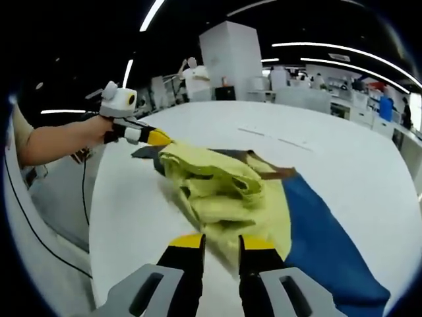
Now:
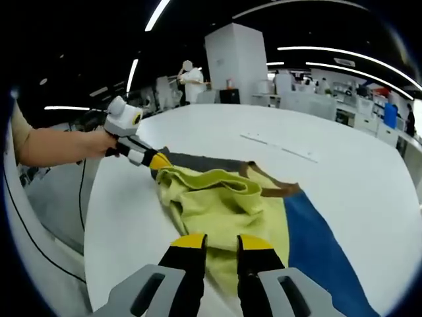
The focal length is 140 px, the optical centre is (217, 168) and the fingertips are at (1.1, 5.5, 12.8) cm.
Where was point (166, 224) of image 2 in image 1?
[171, 210]
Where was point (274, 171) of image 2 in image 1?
[272, 159]
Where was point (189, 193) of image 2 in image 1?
[191, 180]
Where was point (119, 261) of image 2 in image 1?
[124, 251]
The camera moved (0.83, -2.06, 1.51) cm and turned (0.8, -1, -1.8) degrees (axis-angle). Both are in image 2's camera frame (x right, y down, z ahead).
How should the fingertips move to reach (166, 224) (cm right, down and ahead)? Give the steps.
In image 1: (171, 210)
Lens distortion: too large to triangulate
Depth by eye ≈ 20.9 cm
Right of the camera ≈ -8.4 cm
Down from the camera ≈ 9.2 cm
From the fingertips = (right, down, depth) − fingertips = (-8.4, 9.2, 20.9) − (1.1, 5.5, 12.8) = (-9.5, 3.7, 8.1) cm
Is that point where the fingertips would close? no
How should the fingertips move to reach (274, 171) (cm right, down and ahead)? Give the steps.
In image 1: (272, 159)
Lens distortion: small
Corrected for the turn = (272, 159) rotated by (-0.8, 1, 1.8) degrees = (275, 163)
Parallax in y = 163 − 171 = -8 px, too small to triangulate
Depth by eye ≈ 29.2 cm
Right of the camera ≈ 12.7 cm
Down from the camera ≈ 0.5 cm
From the fingertips = (right, down, depth) − fingertips = (12.7, 0.5, 29.2) − (1.1, 5.5, 12.8) = (11.6, -5.0, 16.4) cm
Is that point where the fingertips would close? no
